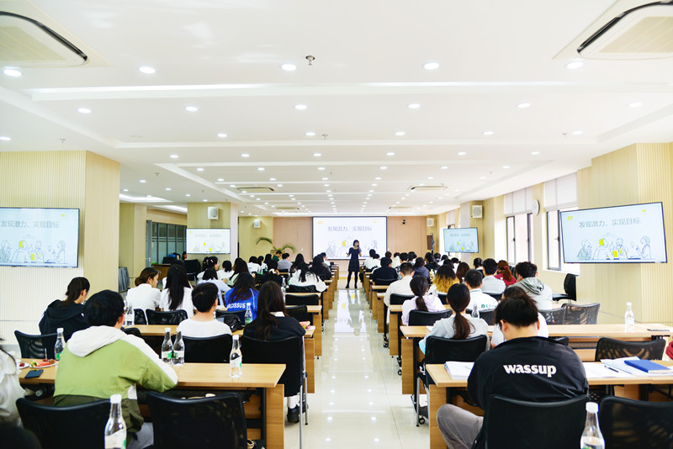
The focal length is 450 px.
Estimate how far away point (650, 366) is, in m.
3.068
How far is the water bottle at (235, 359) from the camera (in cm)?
259.1
